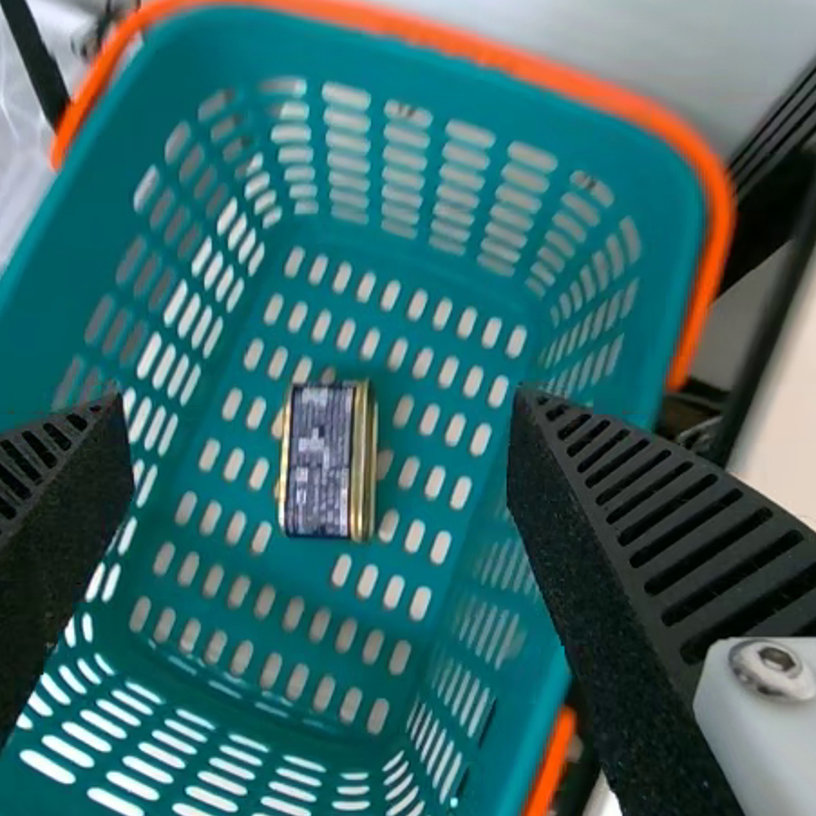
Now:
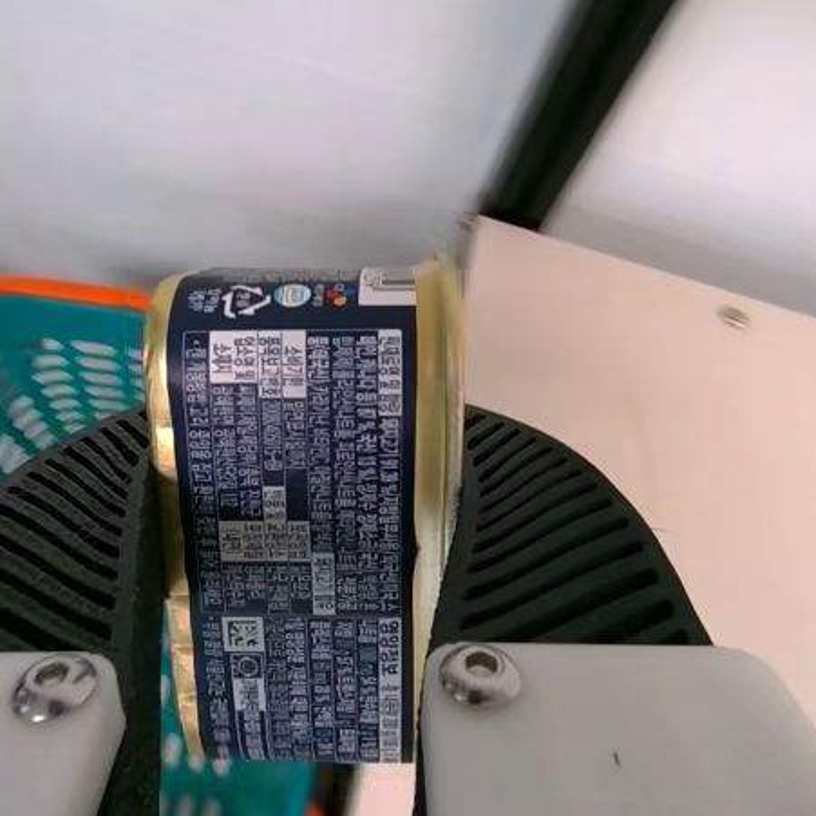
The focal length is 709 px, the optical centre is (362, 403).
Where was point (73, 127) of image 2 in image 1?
out of view
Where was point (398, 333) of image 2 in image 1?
moved
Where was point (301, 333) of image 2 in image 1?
moved
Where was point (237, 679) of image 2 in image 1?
moved
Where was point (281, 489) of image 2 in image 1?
moved
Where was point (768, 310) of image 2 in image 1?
out of view
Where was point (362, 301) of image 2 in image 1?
moved
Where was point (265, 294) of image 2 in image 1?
moved
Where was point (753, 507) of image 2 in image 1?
out of view
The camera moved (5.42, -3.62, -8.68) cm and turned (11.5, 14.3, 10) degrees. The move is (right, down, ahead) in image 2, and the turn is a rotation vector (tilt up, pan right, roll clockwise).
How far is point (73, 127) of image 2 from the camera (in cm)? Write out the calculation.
In image 1: out of view, so can't triangulate
Estimated depth ≈ 51.5 cm
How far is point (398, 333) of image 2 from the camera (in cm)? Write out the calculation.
In image 1: it moved, so can't triangulate
Estimated depth ≈ 10.6 cm
